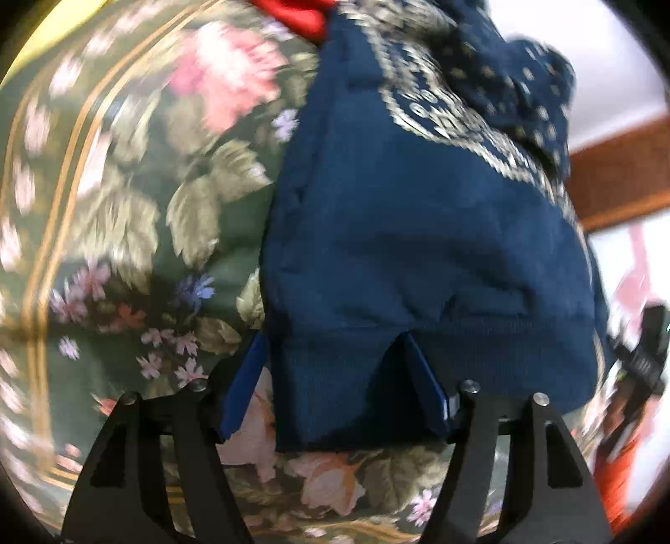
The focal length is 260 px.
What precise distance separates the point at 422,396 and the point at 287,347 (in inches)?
2.13

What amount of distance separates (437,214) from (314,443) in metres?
0.108

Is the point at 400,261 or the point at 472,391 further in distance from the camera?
the point at 400,261

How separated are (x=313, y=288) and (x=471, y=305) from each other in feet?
0.233

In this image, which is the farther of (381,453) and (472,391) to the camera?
(381,453)

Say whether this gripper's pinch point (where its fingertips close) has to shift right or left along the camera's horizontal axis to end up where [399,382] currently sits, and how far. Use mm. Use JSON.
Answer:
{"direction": "right", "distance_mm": 26}

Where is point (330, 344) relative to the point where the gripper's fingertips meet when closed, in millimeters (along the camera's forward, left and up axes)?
(-35, 2, 6)

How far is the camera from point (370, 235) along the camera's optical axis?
9.9cm

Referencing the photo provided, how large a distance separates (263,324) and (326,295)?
2.8cm

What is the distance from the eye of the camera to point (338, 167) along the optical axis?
10.2 cm

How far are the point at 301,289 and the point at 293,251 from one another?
0.015 meters

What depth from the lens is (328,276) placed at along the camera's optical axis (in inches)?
3.81

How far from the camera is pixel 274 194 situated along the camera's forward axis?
0.097 meters

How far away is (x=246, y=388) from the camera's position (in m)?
0.079

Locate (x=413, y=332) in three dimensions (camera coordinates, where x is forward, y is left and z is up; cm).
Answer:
(10.1, -3.2, -2.6)

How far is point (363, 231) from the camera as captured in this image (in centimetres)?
9.9

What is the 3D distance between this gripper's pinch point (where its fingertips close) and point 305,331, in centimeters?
4.0

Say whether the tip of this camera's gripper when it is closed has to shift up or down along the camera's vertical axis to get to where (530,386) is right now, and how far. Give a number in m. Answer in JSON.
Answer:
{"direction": "down", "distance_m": 0.023}

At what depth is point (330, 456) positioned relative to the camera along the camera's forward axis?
89 mm

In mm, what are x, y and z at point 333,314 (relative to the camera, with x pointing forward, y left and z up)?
(97, 1, -17)

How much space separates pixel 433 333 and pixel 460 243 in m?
0.041

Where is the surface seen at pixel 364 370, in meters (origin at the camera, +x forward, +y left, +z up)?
(0.095, -0.011, -0.040)

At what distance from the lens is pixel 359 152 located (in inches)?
4.21

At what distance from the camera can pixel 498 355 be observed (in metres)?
0.097
